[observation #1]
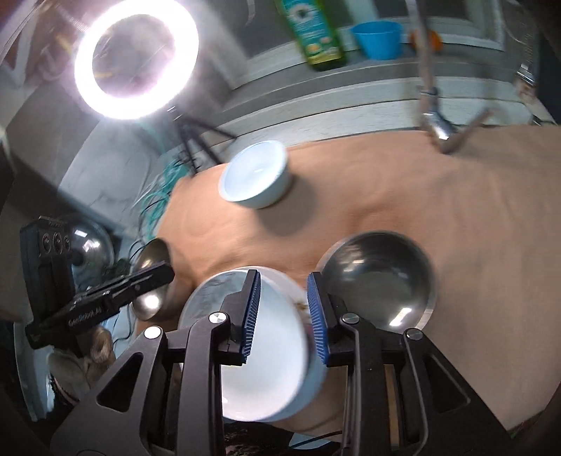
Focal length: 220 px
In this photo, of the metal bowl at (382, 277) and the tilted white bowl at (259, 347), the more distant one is the tilted white bowl.
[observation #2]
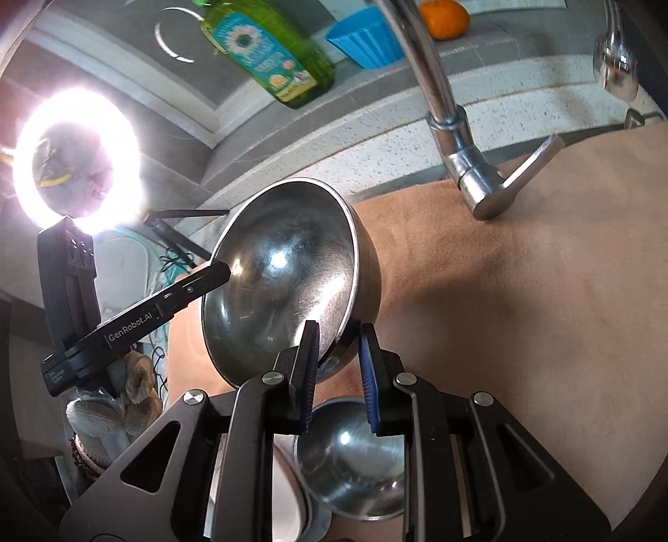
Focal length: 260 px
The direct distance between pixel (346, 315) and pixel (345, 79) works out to 0.34m.
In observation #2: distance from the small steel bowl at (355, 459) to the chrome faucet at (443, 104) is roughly 0.30m
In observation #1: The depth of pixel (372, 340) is 0.06m.
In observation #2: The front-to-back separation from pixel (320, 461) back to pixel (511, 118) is 0.06m.
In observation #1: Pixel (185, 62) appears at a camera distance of 0.29m.
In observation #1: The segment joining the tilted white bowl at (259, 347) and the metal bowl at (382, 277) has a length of 0.17m.
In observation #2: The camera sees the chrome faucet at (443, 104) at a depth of 0.15m.
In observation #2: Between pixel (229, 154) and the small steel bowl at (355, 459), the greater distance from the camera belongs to pixel (229, 154).
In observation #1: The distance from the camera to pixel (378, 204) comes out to 0.26m.
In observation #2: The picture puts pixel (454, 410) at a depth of 0.07m.
